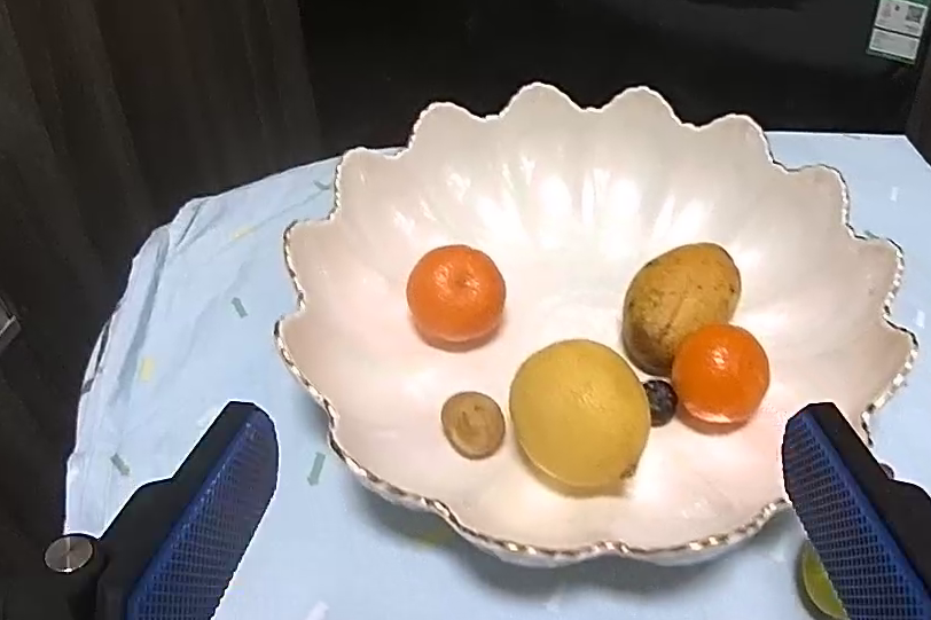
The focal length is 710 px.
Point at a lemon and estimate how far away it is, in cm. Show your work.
Pixel: (579, 417)
Endpoints: (512, 424), (650, 411)
Size in pixels = √((650 − 512)² + (424 − 411)²) = 139 px
Real size ≈ 5.4 cm
Distance from the camera = focal length × real size / size in pixels = 710 × 5.4 / 139 = 27.6 cm
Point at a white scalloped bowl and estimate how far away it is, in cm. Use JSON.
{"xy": [596, 186], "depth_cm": 41.1}
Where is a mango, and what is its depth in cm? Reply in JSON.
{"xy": [679, 306], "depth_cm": 32.2}
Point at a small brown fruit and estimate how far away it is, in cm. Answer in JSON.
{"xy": [472, 423], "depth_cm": 28.2}
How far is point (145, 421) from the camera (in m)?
0.293
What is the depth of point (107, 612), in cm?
5.9
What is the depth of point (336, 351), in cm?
29.5
